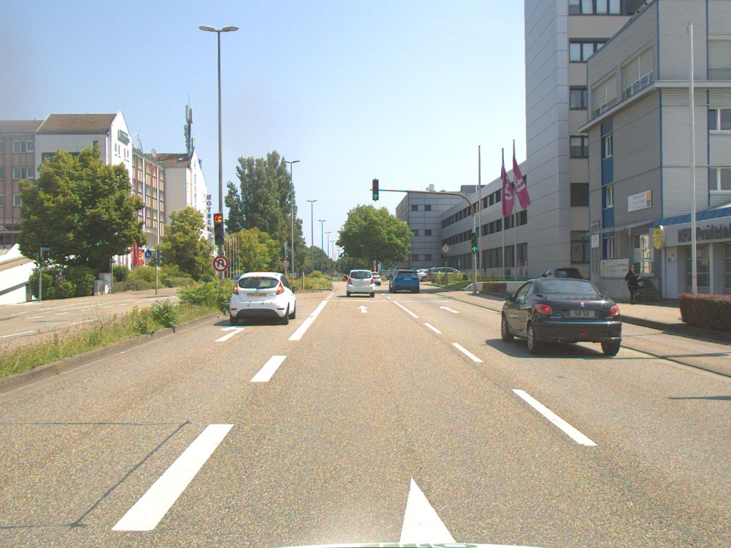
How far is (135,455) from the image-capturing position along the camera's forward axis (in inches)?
243

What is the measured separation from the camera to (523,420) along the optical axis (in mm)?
7629

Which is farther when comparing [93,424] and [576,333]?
[576,333]

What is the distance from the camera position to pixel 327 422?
753cm

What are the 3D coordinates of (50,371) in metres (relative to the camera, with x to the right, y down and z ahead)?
(-4.53, 1.33, 10.70)

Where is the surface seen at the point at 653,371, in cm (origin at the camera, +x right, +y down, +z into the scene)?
(440, 142, 1123)

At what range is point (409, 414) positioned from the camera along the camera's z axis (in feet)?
25.9

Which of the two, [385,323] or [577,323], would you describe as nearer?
[577,323]

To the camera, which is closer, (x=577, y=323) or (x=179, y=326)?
(x=577, y=323)

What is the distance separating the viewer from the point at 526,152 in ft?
200

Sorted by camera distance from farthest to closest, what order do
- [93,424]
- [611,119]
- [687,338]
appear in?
[611,119], [687,338], [93,424]

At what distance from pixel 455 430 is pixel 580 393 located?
9.12 ft

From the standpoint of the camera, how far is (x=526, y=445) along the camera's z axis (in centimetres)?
643

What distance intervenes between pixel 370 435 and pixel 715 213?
27385mm

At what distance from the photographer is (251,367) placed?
1160cm

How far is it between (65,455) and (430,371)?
606cm

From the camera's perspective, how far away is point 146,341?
1581 cm

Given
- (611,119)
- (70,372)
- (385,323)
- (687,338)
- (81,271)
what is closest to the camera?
(70,372)

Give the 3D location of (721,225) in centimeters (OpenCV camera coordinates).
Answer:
(1410, -182, 2893)

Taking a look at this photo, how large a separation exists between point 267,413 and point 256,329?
1145 cm

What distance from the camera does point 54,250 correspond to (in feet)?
174

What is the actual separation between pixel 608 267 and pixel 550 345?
28.2 m

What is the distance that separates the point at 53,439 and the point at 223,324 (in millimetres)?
14595
